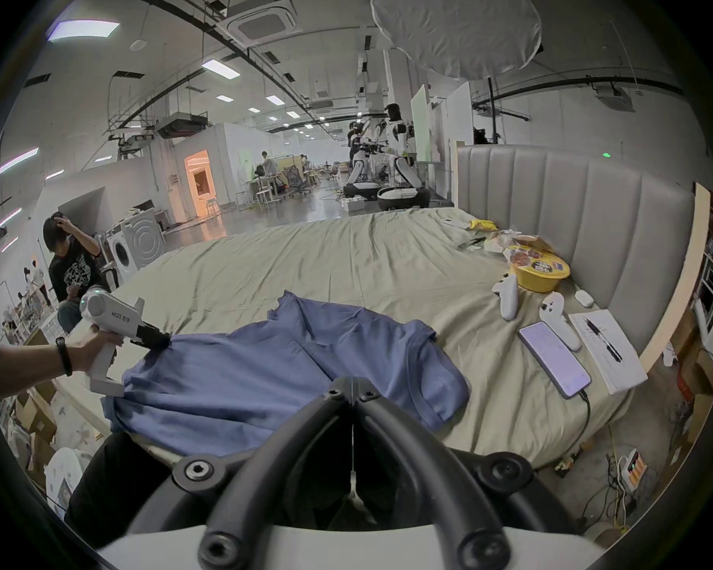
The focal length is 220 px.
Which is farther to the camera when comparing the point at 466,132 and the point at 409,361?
the point at 466,132

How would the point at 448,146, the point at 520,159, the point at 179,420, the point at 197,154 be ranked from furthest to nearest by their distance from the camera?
the point at 197,154 → the point at 448,146 → the point at 520,159 → the point at 179,420

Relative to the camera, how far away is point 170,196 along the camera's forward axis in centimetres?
511.7

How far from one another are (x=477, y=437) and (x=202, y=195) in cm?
848.2

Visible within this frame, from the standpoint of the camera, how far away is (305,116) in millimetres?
5909

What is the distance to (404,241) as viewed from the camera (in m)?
0.74

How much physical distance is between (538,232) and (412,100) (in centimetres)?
450.8

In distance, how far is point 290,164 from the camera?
19.117 feet

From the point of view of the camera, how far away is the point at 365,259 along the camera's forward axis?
64.7cm

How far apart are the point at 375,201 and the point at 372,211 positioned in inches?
23.00

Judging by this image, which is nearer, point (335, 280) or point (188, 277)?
point (335, 280)

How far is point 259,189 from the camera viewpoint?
553.3 centimetres

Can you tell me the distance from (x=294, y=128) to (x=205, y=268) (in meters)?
7.51

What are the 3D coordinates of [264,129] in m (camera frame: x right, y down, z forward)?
(-3.134, -5.333, 5.936)

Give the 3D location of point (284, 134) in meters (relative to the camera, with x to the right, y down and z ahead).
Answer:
(-2.401, -5.046, 6.058)

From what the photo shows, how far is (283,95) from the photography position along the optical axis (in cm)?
528.5

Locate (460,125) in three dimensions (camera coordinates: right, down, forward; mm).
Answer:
(1380, -2096, 2196)

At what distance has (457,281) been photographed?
1.640 feet

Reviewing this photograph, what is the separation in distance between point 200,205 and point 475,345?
27.211 feet

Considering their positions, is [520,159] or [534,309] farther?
[520,159]

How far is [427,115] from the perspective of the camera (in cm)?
303.2

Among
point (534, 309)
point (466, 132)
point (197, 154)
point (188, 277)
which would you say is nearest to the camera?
point (534, 309)

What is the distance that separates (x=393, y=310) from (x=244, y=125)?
27.754ft
